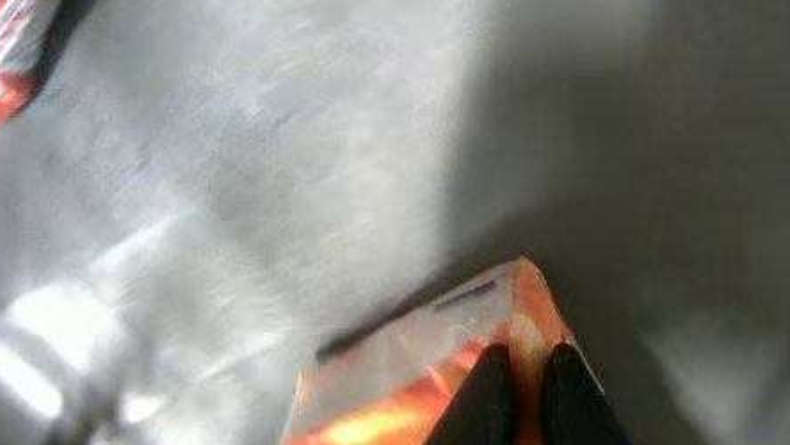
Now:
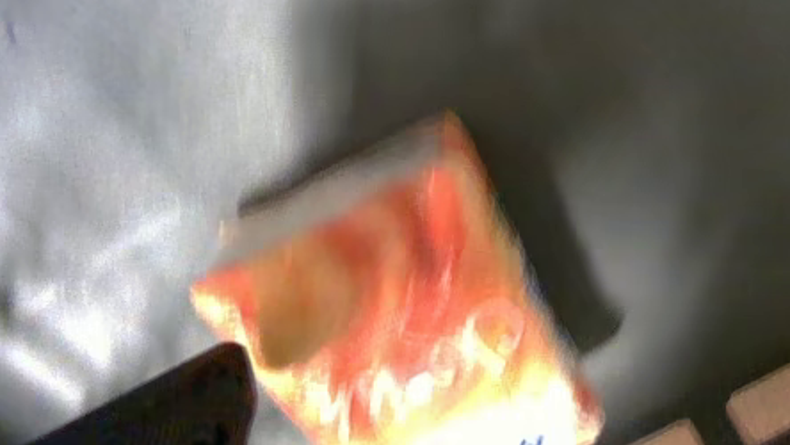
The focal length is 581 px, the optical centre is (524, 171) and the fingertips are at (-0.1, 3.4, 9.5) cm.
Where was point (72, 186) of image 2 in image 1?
[185, 301]
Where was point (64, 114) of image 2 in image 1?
[185, 234]
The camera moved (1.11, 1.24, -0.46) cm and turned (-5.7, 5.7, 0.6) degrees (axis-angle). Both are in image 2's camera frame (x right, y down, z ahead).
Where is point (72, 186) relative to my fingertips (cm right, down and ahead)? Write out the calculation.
Same point in image 1: (185, 301)
Lens distortion: small
Corrected for the turn = (185, 301) rotated by (5.7, -5.7, -0.6) degrees = (111, 252)
Shift in y = 252 - 186 = 66 px
Pixels from centre = 252 - 171 = 81 px
Depth = (focal length * move down - pixels from centre * move ahead) / shift = (581 * 1.24 - 81 * (-0.46)) / 66 = (720.44 - (-37.26)) / 66 = 757.7 / 66 = 11.5 cm
Right of the camera: about -9.1 cm
Down from the camera: about 0.3 cm
Offset = (right, down, depth) - fingertips = (-9.1, 0.3, 11.5) - (-0.1, 3.4, 9.5) = (-9.0, -3.1, 2.0) cm
Between the fingers? no
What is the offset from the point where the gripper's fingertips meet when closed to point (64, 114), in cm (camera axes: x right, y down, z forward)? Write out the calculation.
Same point in image 1: (185, 234)
Lens distortion: small
Corrected for the turn = (185, 234) rotated by (5.7, -5.7, -0.6) degrees = (105, 182)
Shift in y = 182 - 114 = 68 px
Pixels from centre = 182 - 171 = 11 px
Depth = (focal length * move down - pixels from centre * move ahead) / shift = (581 * 1.24 - 11 * (-0.46)) / 68 = (720.44 - (-5.06)) / 68 = 725.5 / 68 = 10.7 cm
Right of the camera = (x - centre x) * depth / focal length = (64 - 524) * 10.7 / 581 = -8.5 cm
Down from the camera = (y - centre y) * depth / focal length = (114 - 171) * 10.7 / 581 = -1.0 cm
Offset = (right, down, depth) - fingertips = (-8.5, -1.0, 10.7) - (-0.1, 3.4, 9.5) = (-8.4, -4.4, 1.2) cm
Between the fingers? no
